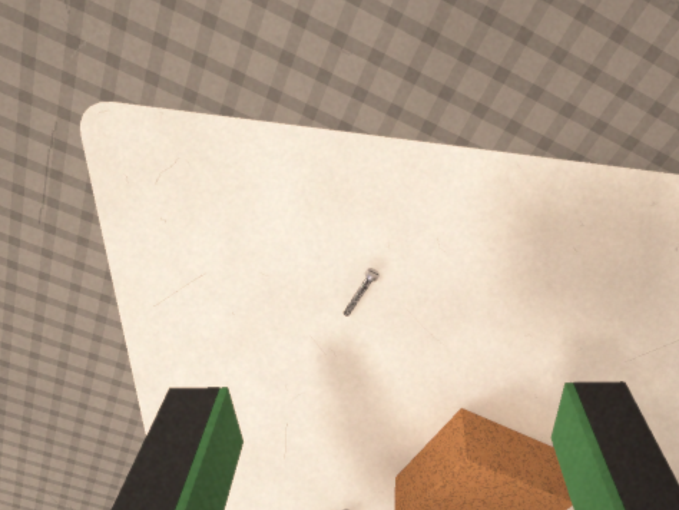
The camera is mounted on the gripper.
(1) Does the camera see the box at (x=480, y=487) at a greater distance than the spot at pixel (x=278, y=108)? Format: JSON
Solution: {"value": true}
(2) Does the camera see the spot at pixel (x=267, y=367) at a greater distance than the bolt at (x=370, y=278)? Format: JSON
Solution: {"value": true}
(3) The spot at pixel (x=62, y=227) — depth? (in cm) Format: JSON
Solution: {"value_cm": 19.6}
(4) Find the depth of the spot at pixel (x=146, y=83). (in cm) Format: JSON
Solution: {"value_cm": 16.2}
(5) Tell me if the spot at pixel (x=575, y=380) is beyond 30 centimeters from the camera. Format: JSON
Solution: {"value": false}
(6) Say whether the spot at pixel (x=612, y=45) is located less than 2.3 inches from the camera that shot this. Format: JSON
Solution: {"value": false}
